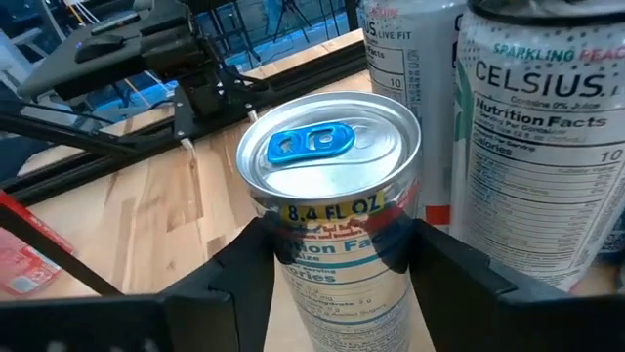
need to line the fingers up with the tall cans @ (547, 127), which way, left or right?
right
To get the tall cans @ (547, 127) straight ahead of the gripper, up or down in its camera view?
up
